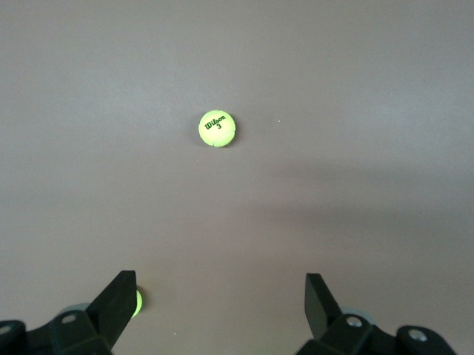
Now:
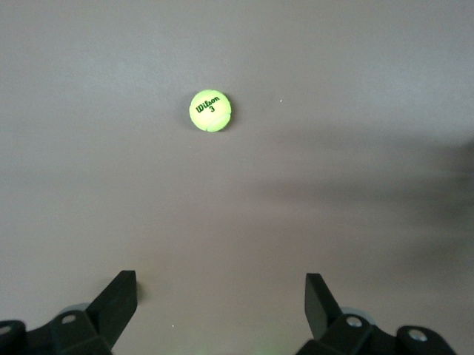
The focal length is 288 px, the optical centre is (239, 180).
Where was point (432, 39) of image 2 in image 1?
[409, 71]
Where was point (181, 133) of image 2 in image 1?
[190, 148]
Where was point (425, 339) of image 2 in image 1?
on the gripper
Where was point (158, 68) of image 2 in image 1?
[172, 91]
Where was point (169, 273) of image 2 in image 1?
[174, 280]
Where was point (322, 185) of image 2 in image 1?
[316, 197]
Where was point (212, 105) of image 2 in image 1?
[219, 123]
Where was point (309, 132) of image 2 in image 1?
[304, 149]
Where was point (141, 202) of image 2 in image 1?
[151, 211]
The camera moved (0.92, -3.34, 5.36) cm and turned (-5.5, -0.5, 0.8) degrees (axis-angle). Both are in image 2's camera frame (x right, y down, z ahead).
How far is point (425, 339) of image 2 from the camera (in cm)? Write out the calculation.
Match in image 1: it moves with the camera, so can't triangulate
Depth by eye ≈ 9.4 cm
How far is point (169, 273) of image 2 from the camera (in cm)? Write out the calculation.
Match in image 1: (174, 280)
Lens distortion: small
Without the rotation = (174, 280) rotated by (5.5, 0.5, -0.8) degrees = (180, 251)
Disparity in y = 251 - 273 = -22 px
Pixels from centre = 251 - 180 = 71 px
Depth = (focal length × move down - pixels from centre × move ahead) / disparity = (288 × (-3.34) - 71 × 5.36) / (-22) = (-961.92 - 380.56) / (-22) = -1342.48 / (-22) = 61.0 cm
